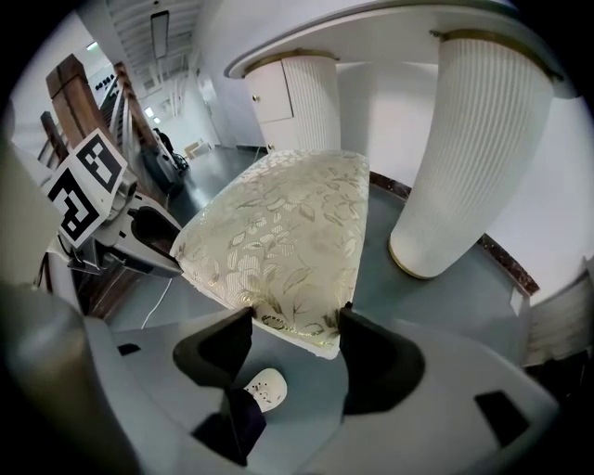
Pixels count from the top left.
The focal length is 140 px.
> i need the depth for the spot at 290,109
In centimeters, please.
42.3 cm
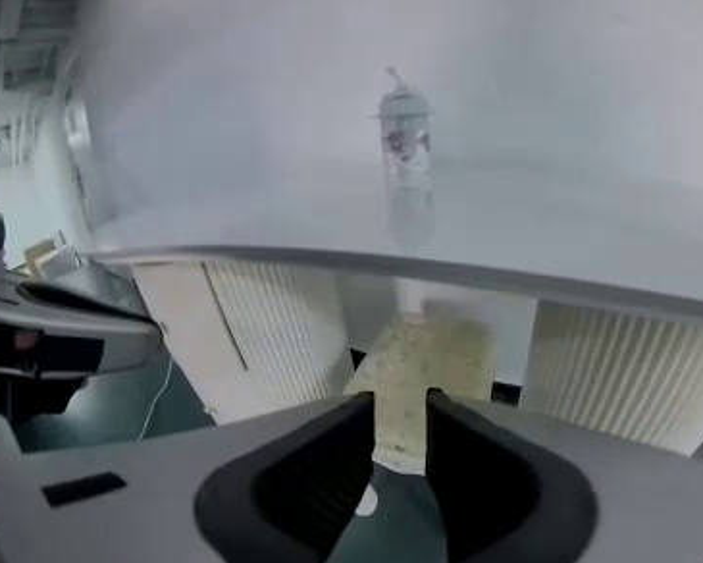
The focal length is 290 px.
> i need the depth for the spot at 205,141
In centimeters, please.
105.5 cm
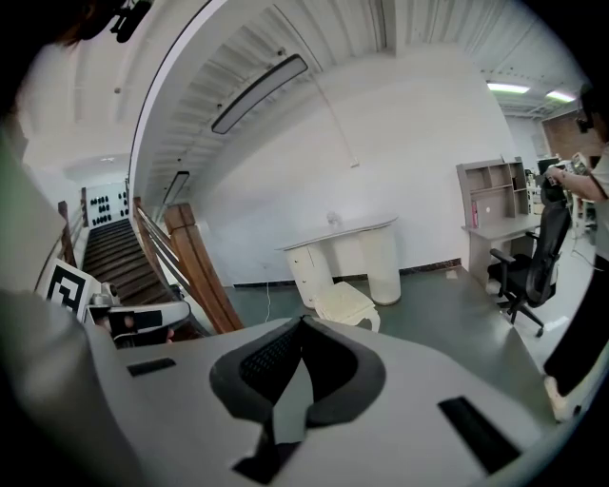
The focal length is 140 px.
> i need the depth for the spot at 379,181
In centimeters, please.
128.7 cm
